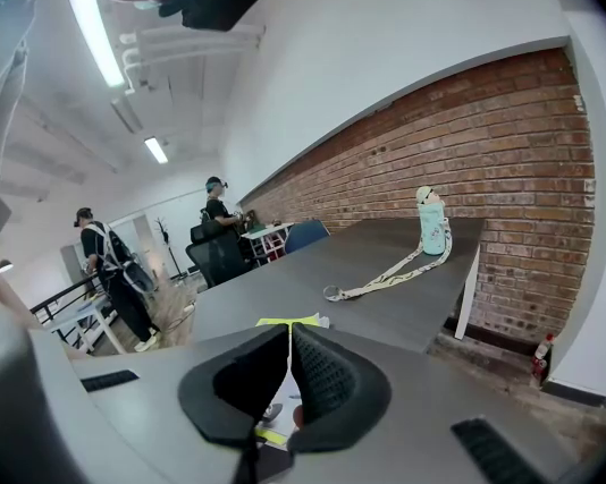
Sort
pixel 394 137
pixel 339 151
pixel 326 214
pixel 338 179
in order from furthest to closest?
1. pixel 326 214
2. pixel 338 179
3. pixel 339 151
4. pixel 394 137

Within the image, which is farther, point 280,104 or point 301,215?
point 301,215

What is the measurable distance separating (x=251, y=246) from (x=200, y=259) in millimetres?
1543

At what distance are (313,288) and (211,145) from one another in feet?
17.115

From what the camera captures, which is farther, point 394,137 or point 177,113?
point 177,113

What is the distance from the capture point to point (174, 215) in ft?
13.603

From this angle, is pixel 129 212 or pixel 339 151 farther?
pixel 129 212

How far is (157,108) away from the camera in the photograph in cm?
183.5

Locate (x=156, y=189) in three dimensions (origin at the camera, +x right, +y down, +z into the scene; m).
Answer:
(-4.198, -1.519, 3.815)

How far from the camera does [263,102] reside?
1680mm

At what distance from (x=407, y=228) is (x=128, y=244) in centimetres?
623.5

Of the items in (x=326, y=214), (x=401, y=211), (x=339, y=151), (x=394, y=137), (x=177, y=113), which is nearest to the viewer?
(x=394, y=137)

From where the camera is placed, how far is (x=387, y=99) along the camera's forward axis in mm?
763

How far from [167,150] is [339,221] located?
179.96 inches

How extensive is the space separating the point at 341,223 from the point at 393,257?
42.85 inches

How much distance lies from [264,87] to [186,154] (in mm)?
3932

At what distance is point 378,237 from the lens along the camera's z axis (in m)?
0.897

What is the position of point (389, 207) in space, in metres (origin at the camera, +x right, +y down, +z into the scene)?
(0.638, -0.247, 1.184)

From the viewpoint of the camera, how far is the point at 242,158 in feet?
9.684

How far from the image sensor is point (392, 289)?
0.458 meters

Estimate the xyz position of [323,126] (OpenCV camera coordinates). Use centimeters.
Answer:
(17.6, -90.2, 118.9)

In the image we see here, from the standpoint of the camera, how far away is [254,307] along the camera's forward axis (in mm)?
548

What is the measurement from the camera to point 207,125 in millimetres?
3023
